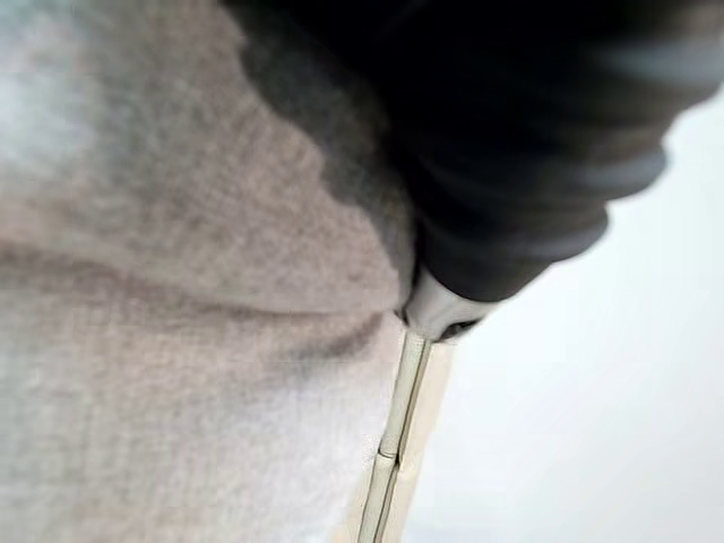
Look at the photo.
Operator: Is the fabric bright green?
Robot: No, the fabric is a greyish beige.
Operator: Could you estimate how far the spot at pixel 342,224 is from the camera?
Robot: 7.2 cm
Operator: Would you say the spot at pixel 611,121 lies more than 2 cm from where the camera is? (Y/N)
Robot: Y
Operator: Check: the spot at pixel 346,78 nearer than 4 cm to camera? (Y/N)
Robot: N
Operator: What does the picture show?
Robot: It shows a blurry close-up of greyish-beige fabric beside a dark, ridged object with a silver-coloured end and a thin, pale rod-like part below it.
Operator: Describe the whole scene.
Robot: Greyish-beige woven fabric with a crease and a dark shadow fills the left side. A black, ridged object comes in from the top right, ending in a silver-coloured piece with a thin, pale, jointed-looking strip running down from it. The background on the right is plain and white, and much of the picture is blurry.
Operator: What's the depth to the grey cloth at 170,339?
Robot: 6.5 cm
